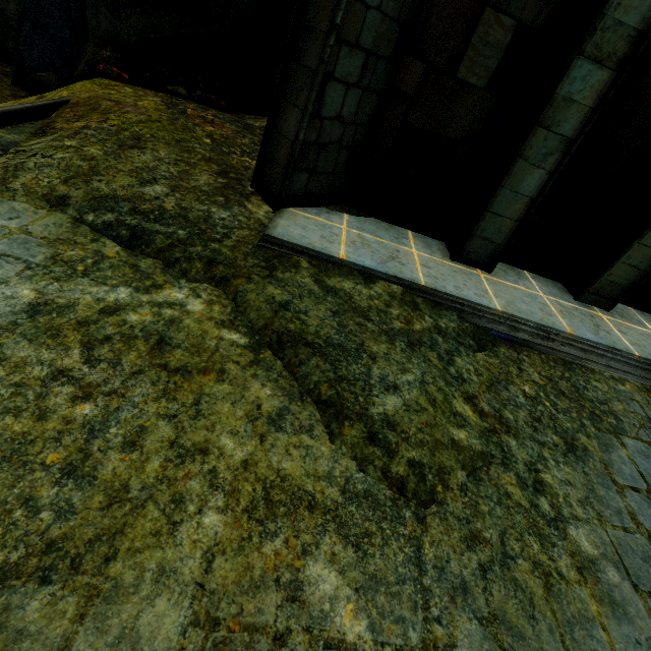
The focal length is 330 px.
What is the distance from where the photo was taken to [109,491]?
72.5 inches

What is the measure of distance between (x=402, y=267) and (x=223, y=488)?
3.42m

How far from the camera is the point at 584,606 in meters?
2.18

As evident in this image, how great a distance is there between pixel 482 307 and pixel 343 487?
317cm

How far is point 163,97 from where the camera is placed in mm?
6273

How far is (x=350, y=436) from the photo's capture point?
253 centimetres

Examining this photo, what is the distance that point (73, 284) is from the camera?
2854 millimetres

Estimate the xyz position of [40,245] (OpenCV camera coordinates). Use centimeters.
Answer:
(-268, -75, 306)

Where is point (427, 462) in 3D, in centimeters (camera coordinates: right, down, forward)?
(80, 107, 254)

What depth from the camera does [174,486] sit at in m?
1.96

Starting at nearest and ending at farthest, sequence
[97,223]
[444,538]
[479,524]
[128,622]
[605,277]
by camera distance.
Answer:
1. [128,622]
2. [444,538]
3. [479,524]
4. [97,223]
5. [605,277]

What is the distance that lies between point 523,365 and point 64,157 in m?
6.24

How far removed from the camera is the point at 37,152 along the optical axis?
3930 millimetres

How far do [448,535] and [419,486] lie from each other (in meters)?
0.34

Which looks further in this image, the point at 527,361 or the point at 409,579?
the point at 527,361

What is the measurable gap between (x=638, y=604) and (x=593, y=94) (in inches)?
200

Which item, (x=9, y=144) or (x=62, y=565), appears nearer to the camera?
(x=62, y=565)

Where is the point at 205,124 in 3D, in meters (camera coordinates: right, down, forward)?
(-2.17, -3.65, 5.91)

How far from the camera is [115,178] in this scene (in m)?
4.01

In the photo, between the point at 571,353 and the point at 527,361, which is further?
the point at 571,353

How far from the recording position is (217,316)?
122 inches

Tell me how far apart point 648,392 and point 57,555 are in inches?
258

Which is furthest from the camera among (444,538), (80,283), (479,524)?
(80,283)
